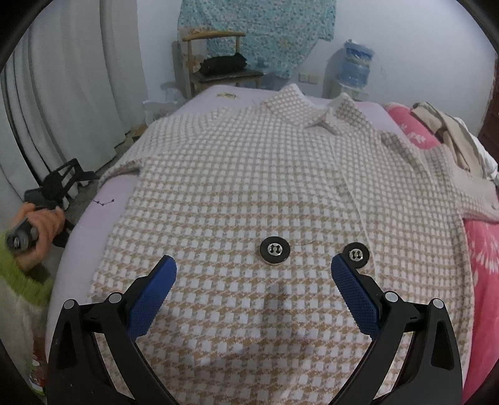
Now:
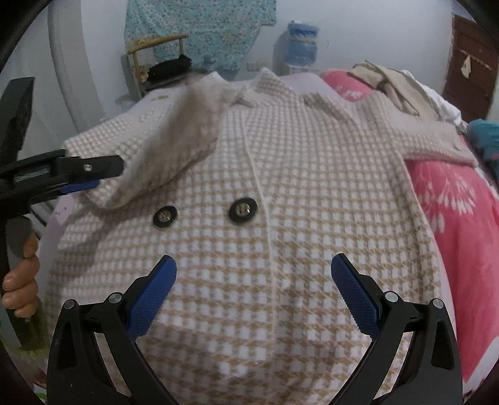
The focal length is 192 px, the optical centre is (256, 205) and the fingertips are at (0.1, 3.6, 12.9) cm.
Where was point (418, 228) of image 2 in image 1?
[466, 284]
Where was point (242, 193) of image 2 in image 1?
[352, 237]
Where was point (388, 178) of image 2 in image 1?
[450, 237]
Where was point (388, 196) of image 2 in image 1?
[449, 253]
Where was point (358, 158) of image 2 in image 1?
[431, 214]
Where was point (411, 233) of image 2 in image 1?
[461, 287]
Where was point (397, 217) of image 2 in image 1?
[453, 272]
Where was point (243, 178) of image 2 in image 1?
[352, 221]
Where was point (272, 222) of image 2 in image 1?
[376, 268]
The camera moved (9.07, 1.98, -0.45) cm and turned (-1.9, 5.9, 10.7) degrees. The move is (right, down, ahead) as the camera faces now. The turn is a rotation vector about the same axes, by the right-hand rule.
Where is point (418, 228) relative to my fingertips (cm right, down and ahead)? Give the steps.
Match in image 1: (466, 284)
Lens distortion: too large to triangulate
Estimated depth ≈ 13.0 cm
Right of the camera ≈ 15.2 cm
Down from the camera ≈ 2.2 cm
From the fingertips = (right, down, depth) - fingertips = (15.2, 2.2, 13.0) - (0.1, 3.6, 12.9) = (15.1, -1.4, 0.1) cm
Between the fingers? no
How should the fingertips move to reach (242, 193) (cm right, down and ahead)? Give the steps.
Match in image 1: (352, 237)
Lens distortion: too large to triangulate
Estimated depth ≈ 18.1 cm
Right of the camera = (x - centre x) × depth / focal length = (242 - 256) × 18.1 / 192 = -1.3 cm
Down from the camera = (y - centre y) × depth / focal length = (193 - 205) × 18.1 / 192 = -1.1 cm
From the fingertips = (right, down, depth) - fingertips = (-1.3, -1.1, 18.1) - (0.1, 3.6, 12.9) = (-1.4, -4.7, 5.2) cm
Between the fingers? no
